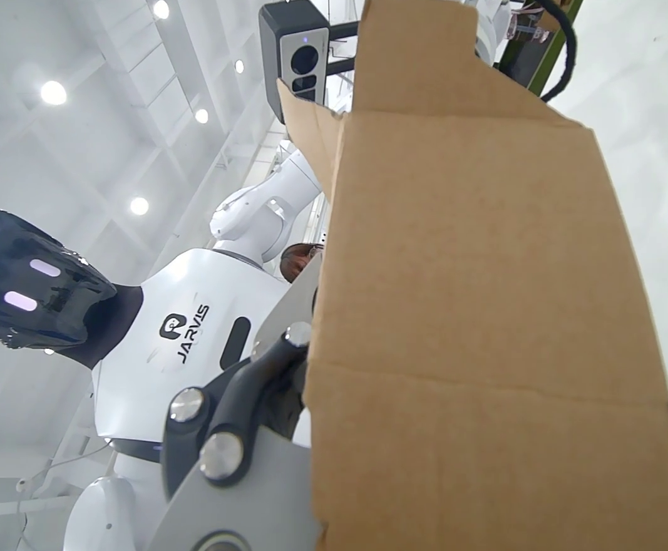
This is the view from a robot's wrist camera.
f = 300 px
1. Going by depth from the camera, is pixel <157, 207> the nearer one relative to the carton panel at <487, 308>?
no
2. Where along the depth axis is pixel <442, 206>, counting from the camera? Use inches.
The distance between the lens and pixel <442, 206> is 2.8 inches.
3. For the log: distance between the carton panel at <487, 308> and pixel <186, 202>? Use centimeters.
The Euclidean distance from the carton panel at <487, 308> to pixel <186, 202> measures 565.1 centimeters.
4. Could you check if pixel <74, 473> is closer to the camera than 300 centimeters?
no
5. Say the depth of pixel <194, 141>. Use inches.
From the lens, pixel <194, 141> is about 191.7 inches away.
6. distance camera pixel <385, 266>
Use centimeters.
Measured from the camera, pixel <385, 266> is 6.6 centimeters away.
